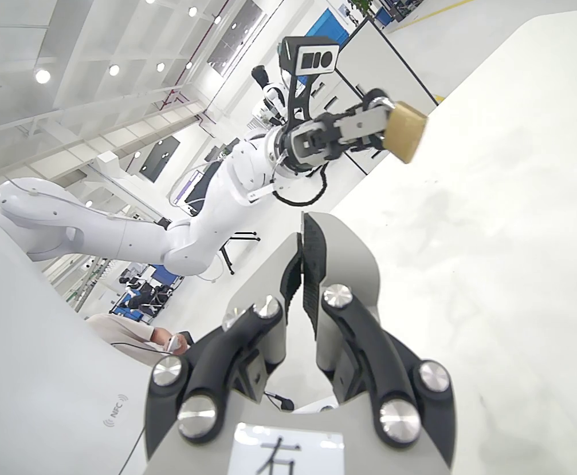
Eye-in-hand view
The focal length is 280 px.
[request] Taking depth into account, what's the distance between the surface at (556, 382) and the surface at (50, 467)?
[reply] 47.4 centimetres.
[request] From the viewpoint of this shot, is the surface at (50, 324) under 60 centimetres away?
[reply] Yes.
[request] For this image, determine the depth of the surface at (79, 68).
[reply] 343.0 centimetres.
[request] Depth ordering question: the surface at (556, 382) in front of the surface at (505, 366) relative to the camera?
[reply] Yes.
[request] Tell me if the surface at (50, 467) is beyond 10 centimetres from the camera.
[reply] Yes.
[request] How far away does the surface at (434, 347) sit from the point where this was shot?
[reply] 27.2 centimetres.
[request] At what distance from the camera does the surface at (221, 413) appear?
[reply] 6.0 centimetres.
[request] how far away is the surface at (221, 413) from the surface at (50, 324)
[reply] 40.4 centimetres.
